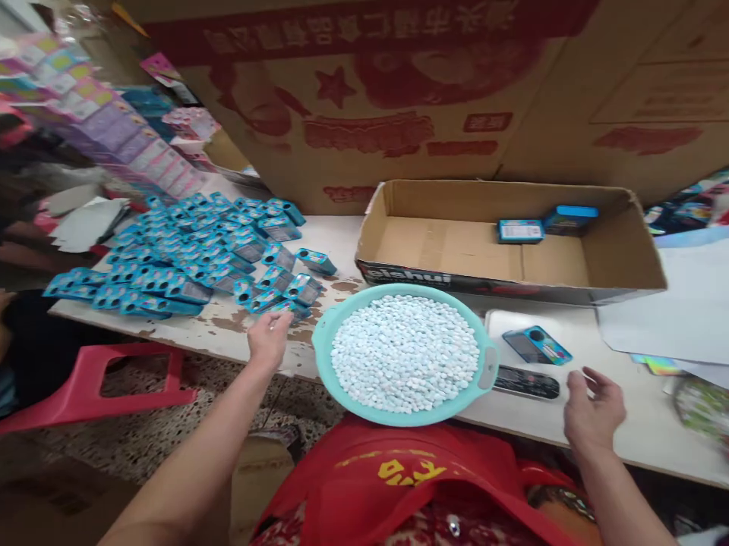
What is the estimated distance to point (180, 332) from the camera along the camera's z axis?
2.049 ft

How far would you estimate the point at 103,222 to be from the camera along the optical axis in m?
0.995

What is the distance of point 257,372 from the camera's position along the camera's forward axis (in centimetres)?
35.7

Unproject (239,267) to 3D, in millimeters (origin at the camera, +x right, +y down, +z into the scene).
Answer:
(-322, -19, 636)

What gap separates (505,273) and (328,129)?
1.833 feet

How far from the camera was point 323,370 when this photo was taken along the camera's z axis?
427 millimetres

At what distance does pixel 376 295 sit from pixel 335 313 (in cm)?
9.8

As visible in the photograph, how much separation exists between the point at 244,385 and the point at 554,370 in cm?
53.9

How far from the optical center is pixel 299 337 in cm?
57.7

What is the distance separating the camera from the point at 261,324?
1.315 feet

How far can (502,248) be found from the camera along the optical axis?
0.606m

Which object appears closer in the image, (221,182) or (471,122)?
(471,122)

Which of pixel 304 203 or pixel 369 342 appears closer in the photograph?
pixel 369 342

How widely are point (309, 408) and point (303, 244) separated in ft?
3.150

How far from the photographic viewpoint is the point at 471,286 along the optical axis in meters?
0.477

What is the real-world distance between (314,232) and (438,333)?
1.664 feet

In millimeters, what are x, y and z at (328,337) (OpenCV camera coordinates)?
(-69, 165, 466)

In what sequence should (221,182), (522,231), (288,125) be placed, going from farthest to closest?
(221,182) > (522,231) > (288,125)

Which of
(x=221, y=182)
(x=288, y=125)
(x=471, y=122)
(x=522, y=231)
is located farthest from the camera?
(x=221, y=182)

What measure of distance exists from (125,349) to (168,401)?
388mm

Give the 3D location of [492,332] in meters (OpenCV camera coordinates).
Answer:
(0.266, 0.164, 0.485)

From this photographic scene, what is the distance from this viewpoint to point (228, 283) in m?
0.598

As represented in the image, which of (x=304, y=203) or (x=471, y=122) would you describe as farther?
(x=304, y=203)
